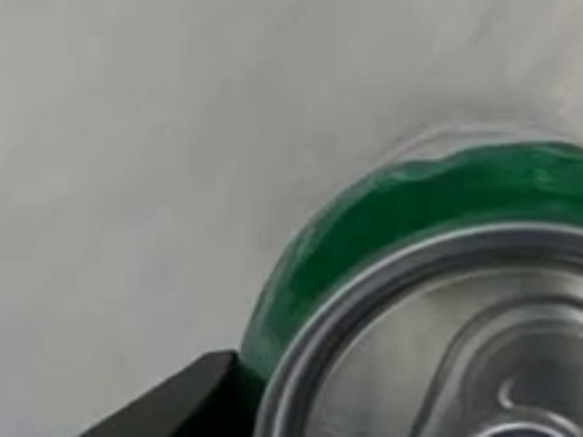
In this image, is the spot at pixel [494, 255] over 40 millimetres away from the camera?
Yes.

From this vantage point, how far off is the spot at pixel [449, 192]? I need it in millimetres. Digits only.
90

depth of the spot at pixel [523, 25]
I need it in millimetres. Digits only.
203

Depth of the spot at pixel [194, 17] from the viewer? I need it in millimetres. Digits only.
217

How far would I have to move to get from the spot at pixel [449, 192] to the spot at pixel [327, 186] in a straight line? I need it in millimetres. Digits only.
125

Give me the range from the camera to the spot at pixel [337, 409]. I need it in millimetres. Digits only.
90

Any idea how far the spot at pixel [510, 80] is from the spot at pixel [523, 25]? I need it in millimetres. Digits only.
14

Work out how far the spot at pixel [494, 255] is from the spot at pixel [337, 409]. I need it in millimetres. Digits only.
23

